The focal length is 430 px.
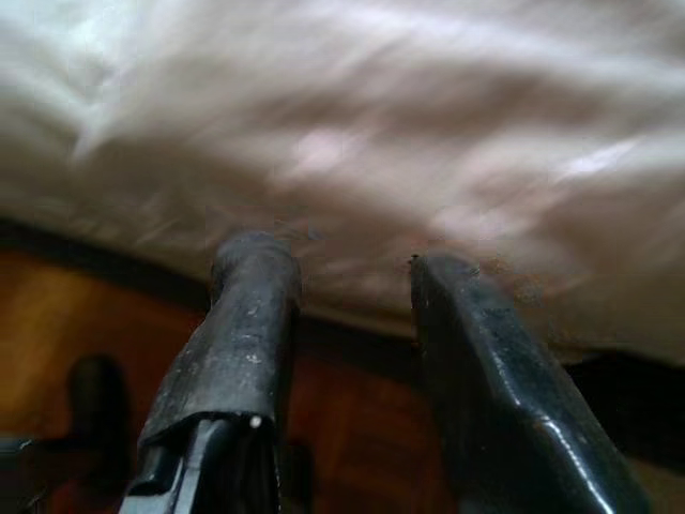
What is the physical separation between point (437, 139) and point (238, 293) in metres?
0.105

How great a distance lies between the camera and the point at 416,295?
99mm

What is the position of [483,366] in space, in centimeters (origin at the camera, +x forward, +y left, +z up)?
(6.1, -2.0, -1.6)

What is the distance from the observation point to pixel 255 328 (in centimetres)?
6.2

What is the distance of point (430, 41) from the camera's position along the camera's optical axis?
0.140 meters

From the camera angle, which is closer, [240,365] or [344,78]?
[240,365]

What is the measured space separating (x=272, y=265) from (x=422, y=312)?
0.113 feet

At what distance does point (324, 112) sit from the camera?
0.150m

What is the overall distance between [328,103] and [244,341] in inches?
4.36

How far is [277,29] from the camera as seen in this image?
14.7cm

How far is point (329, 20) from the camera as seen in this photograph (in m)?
0.143

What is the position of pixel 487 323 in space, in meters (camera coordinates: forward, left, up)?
(0.065, -0.022, -0.011)

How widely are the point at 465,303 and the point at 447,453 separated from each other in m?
0.027

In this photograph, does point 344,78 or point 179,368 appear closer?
point 179,368

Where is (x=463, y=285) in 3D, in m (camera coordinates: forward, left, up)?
(0.075, -0.021, -0.006)

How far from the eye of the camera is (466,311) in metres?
0.068

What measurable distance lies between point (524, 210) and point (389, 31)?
7.7 centimetres

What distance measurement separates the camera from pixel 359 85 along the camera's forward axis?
0.148 m

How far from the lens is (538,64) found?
0.136 meters

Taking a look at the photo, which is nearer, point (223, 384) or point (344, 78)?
point (223, 384)

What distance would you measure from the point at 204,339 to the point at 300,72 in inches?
4.54
